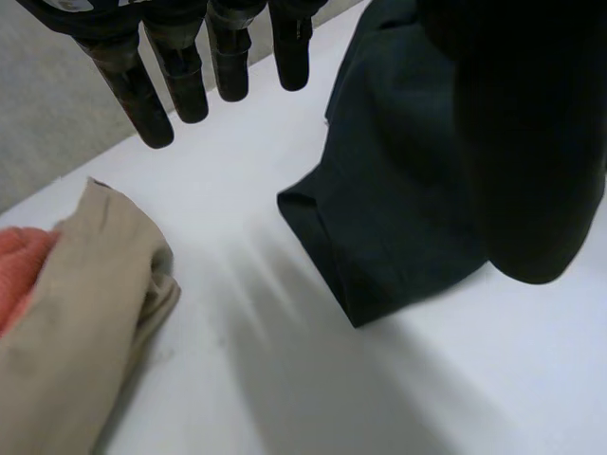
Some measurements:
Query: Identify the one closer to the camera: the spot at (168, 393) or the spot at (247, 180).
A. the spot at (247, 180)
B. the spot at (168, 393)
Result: B
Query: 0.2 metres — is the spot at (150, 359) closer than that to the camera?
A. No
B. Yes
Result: A
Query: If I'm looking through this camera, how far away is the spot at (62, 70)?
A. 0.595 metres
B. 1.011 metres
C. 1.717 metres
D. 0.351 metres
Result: A
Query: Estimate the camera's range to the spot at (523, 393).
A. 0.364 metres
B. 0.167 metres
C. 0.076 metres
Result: B
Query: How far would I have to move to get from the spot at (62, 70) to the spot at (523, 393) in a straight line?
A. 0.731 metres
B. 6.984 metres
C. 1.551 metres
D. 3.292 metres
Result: A
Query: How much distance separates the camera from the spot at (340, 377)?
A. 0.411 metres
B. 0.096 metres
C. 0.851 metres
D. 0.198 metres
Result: D
